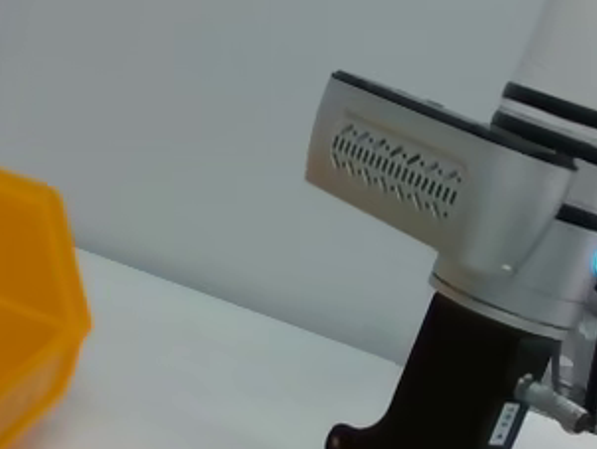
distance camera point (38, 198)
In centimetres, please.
55.9

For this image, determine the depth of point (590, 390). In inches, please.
69.7

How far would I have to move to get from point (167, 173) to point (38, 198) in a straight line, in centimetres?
32.9

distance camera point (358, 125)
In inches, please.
17.6

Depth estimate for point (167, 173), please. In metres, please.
0.886

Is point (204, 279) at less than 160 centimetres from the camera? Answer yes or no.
Yes.

